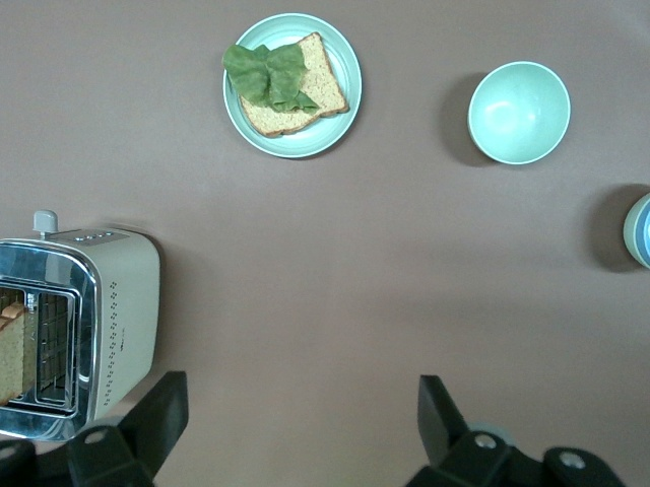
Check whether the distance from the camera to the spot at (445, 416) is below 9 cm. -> no
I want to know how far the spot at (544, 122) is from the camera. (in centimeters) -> approximately 55 cm
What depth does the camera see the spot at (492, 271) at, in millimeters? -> approximately 611 mm
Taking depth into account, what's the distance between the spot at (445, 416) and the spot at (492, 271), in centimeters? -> approximately 54 cm
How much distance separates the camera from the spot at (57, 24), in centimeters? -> approximately 58 cm
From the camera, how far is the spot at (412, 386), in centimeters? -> approximately 64 cm
